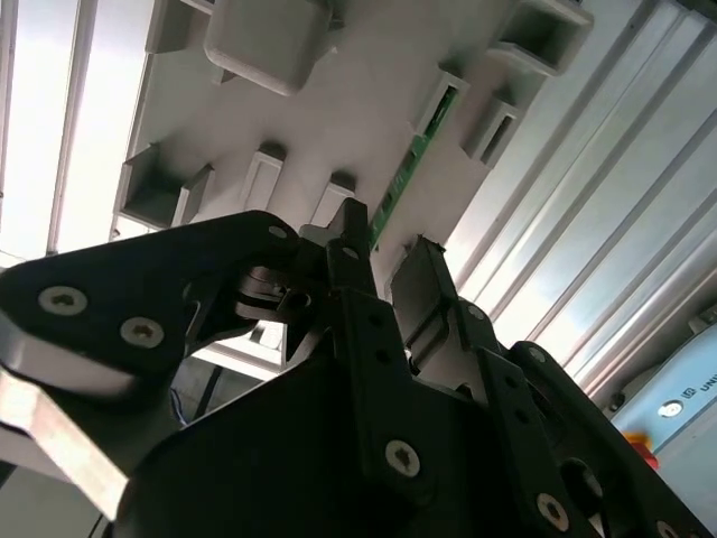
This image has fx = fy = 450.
Q: What's the z-distance of the spot at pixel (x=159, y=293) from the camera? Use a full sentence.
A: Relative to the camera, the spot at pixel (x=159, y=293) sits at a depth of 0.079 meters.
Q: Is the spot at pixel (x=406, y=396) at less than 0.19 meters from the camera?
A: yes
Q: How much is the distance from the spot at pixel (x=602, y=87) to the spot at pixel (x=146, y=218)? Use a full sentence.
A: A straight line from the spot at pixel (x=602, y=87) to the spot at pixel (x=146, y=218) would be 0.279 meters long.
